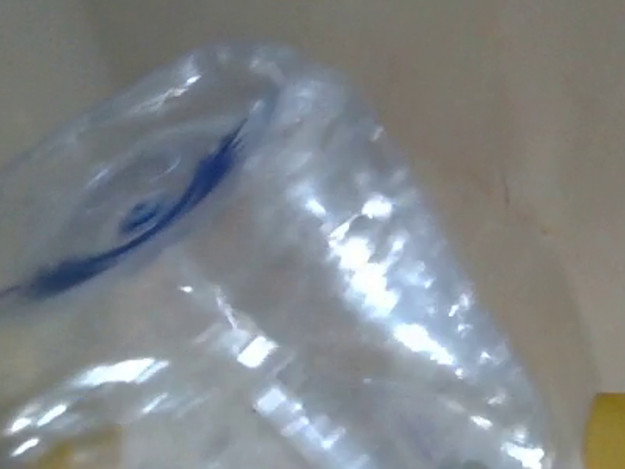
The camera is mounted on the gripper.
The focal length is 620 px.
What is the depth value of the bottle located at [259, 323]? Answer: Looks like 102 mm.
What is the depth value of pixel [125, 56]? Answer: Looks like 77 mm.
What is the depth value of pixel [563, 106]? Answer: Looks like 102 mm.
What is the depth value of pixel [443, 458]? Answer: Looks like 130 mm.
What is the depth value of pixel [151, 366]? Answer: Looks like 95 mm.
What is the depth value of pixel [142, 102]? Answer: Looks like 81 mm.
